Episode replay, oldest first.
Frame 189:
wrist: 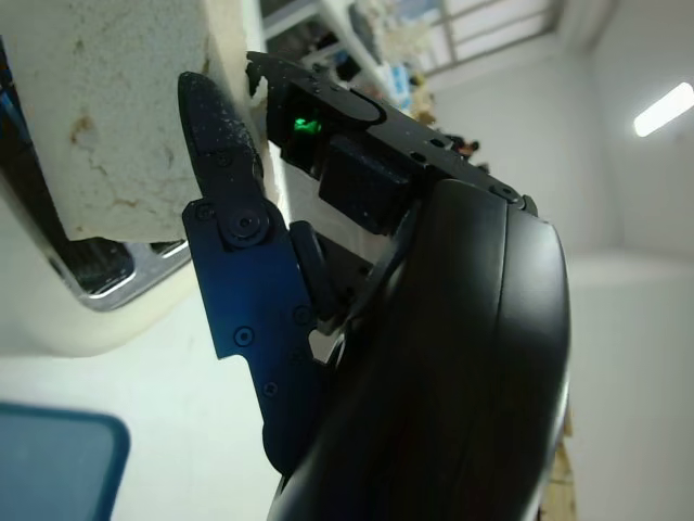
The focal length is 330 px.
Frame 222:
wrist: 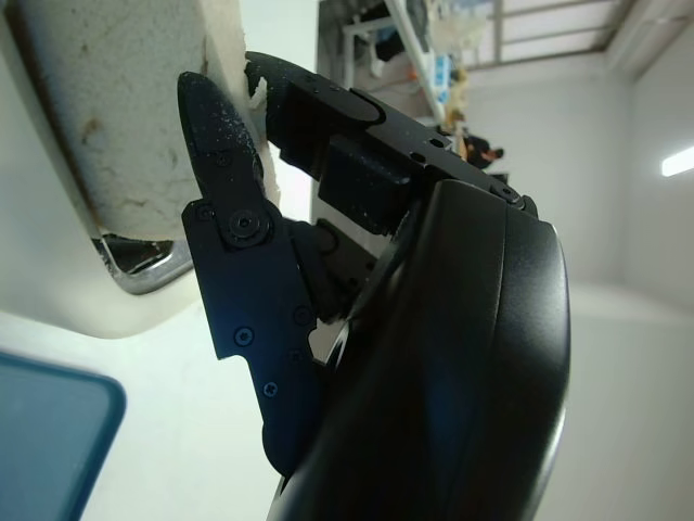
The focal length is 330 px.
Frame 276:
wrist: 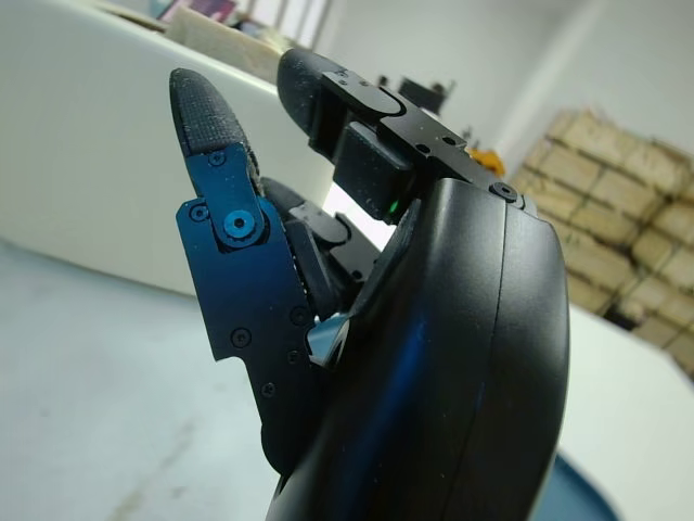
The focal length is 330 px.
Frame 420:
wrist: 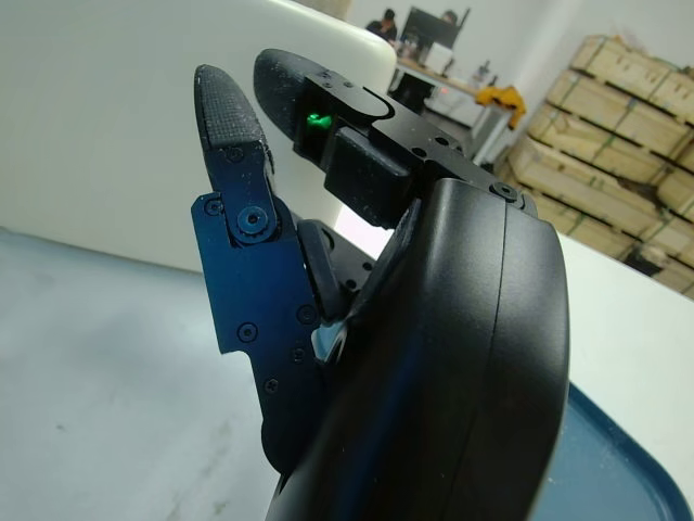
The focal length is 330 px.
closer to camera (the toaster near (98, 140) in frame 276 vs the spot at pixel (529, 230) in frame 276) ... The spot at pixel (529, 230) in frame 276.
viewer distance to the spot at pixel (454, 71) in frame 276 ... 137.8 inches.
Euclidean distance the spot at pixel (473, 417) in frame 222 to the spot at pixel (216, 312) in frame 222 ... 2.1 inches.
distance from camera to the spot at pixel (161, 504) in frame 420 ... 5.4 inches.
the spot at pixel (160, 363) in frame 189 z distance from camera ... 13.6 inches.
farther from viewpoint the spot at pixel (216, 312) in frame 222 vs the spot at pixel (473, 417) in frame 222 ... The spot at pixel (216, 312) in frame 222.
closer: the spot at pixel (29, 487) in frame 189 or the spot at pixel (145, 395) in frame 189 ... The spot at pixel (29, 487) in frame 189.
